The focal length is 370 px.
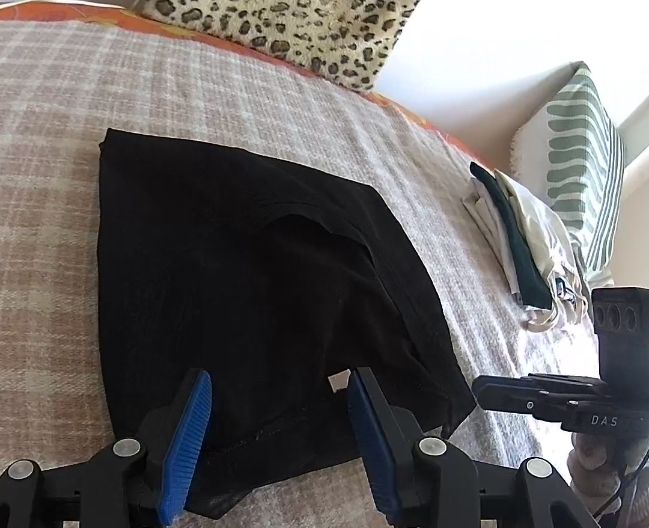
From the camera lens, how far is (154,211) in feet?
0.624

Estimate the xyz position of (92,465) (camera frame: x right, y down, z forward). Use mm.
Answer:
(-49, 43, 59)

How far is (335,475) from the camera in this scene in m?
0.171

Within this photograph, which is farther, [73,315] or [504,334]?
[504,334]

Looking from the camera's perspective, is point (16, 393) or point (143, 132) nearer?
point (16, 393)

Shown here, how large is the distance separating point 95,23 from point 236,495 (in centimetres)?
46.7

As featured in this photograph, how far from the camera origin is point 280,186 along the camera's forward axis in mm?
254

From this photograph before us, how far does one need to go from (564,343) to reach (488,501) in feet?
1.728

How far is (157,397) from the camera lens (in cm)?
13.8

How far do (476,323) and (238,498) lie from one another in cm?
27.1

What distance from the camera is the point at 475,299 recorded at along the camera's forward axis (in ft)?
1.166

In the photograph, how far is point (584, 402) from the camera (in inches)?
7.51

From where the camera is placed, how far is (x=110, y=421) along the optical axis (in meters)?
0.127

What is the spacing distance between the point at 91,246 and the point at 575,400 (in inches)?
12.50

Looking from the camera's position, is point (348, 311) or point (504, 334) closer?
point (348, 311)

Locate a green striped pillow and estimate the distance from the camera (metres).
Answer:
[581,163], 0.748 metres

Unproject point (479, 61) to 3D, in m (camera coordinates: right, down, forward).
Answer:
(0.351, -0.442, 0.674)

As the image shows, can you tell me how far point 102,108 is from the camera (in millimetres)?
224

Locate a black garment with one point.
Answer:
[250,291]
